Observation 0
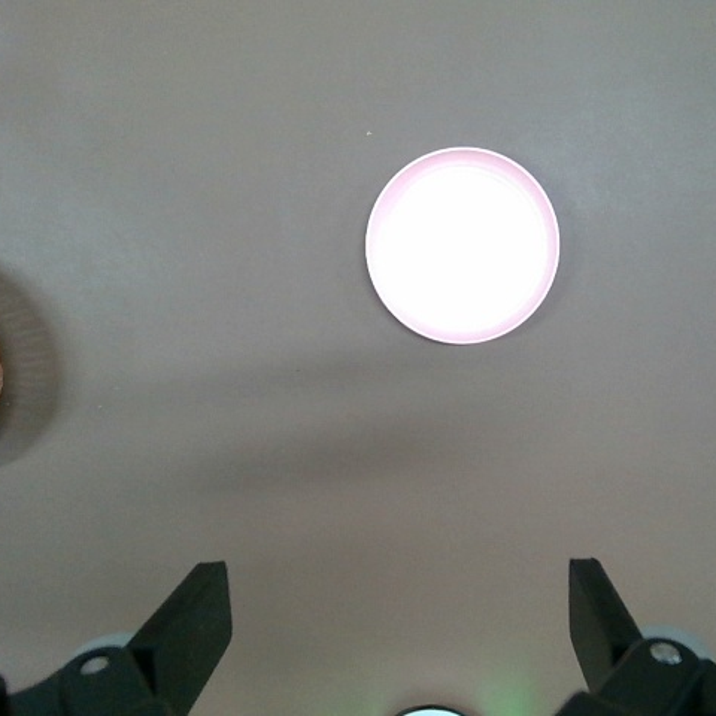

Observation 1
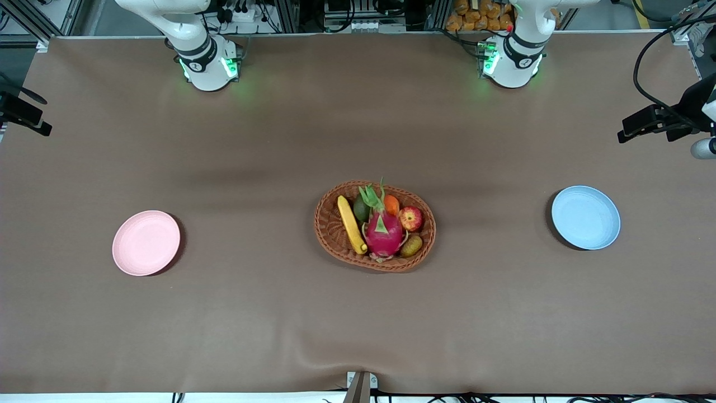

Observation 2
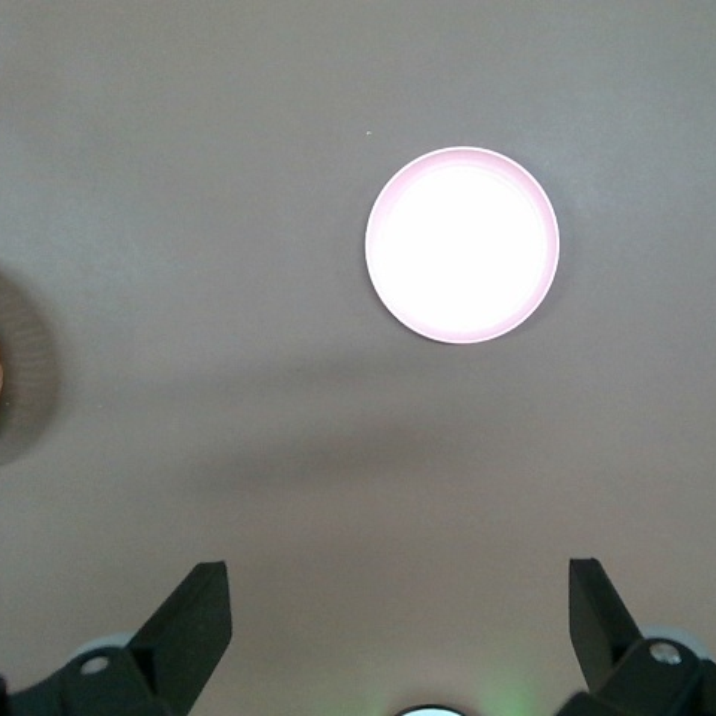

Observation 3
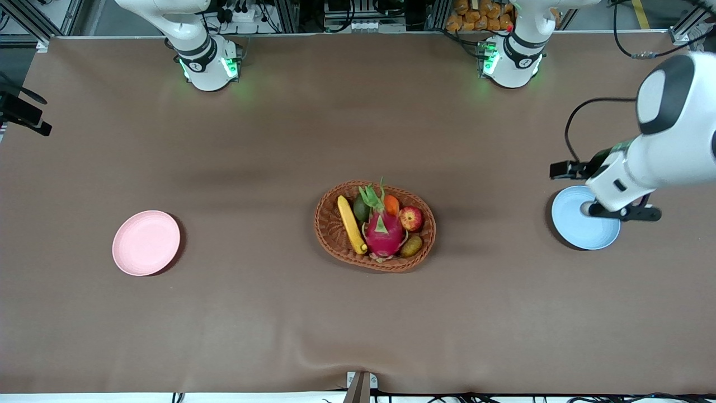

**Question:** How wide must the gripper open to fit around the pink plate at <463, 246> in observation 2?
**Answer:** 19.8 cm

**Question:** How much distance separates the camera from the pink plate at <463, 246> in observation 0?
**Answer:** 59.9 cm

